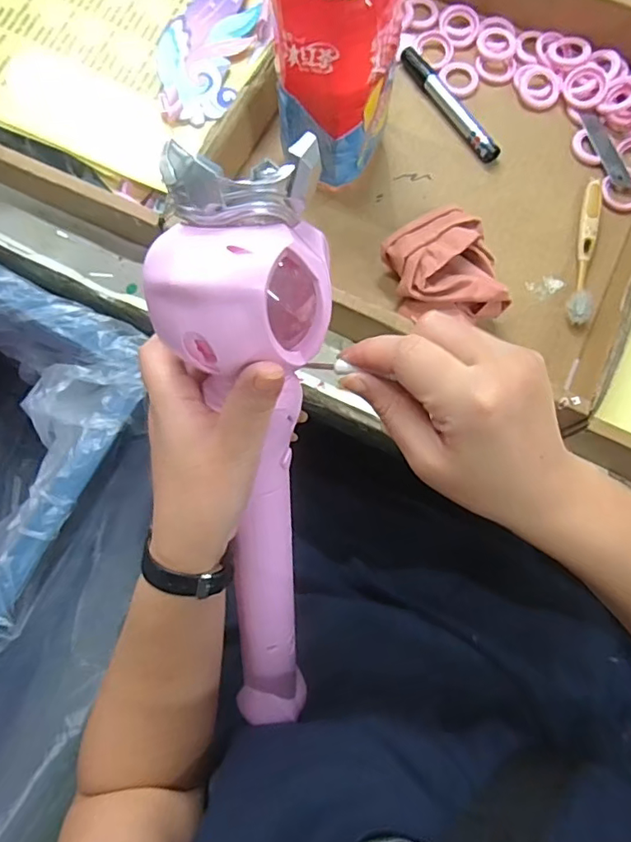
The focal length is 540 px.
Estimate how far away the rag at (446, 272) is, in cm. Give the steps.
Edges: (382, 260), (494, 260)
True size across the line of sight: about 8.9 cm
Size in the image = 494 - 382 = 112 px
Distance from the camera = focal length * true size / size in the image = 540 * 8.9 / 112 = 42.9 cm
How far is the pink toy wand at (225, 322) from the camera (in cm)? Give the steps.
Edges: (255, 168), (255, 725)
True size across the line of sight: about 31.3 cm
Size in the image = 725 - 168 = 557 px
Distance from the camera = focal length * true size / size in the image = 540 * 31.3 / 557 = 30.3 cm
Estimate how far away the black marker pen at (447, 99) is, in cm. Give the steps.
Edges: (402, 50), (495, 160)
True size across the line of sight: about 13.1 cm
Size in the image = sqrt((495 - 402)^2 + (160 - 50)^2) = 144 px
Distance from the camera = focal length * true size / size in the image = 540 * 13.1 / 144 = 49.1 cm
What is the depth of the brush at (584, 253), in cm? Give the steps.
Edges: (591, 180), (578, 327)
True size across the line of sight: about 12.4 cm
Size in the image = sqrt((591 - 578)^2 + (327 - 180)^2) = 148 px
Distance from the camera = focal length * true size / size in the image = 540 * 12.4 / 148 = 45.2 cm
